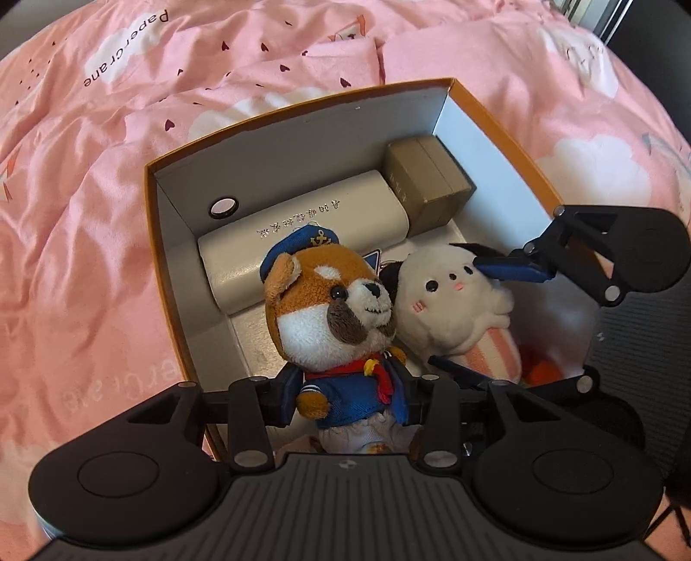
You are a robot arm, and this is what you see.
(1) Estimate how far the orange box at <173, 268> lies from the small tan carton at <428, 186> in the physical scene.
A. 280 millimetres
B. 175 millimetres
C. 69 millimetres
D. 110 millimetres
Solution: B.
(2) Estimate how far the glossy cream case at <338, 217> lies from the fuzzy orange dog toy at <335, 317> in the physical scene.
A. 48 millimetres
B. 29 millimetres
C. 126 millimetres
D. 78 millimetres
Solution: C.
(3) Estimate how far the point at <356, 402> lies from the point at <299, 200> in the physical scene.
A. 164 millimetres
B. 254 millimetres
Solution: A.
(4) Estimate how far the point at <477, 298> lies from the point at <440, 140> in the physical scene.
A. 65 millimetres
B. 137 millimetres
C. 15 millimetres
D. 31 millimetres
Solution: B.
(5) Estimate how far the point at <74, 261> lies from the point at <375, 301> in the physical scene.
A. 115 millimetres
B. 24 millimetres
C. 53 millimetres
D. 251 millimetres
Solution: D.
